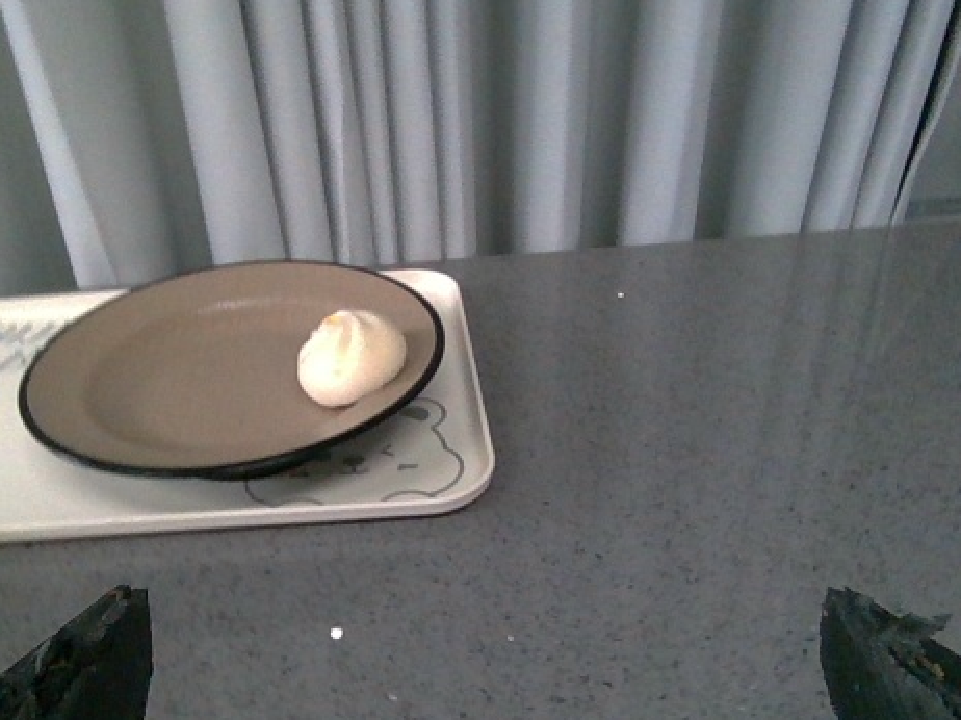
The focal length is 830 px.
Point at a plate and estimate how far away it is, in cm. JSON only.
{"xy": [173, 379], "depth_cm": 50.2}
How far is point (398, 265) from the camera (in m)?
0.670
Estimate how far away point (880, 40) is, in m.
0.581
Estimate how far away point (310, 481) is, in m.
0.433
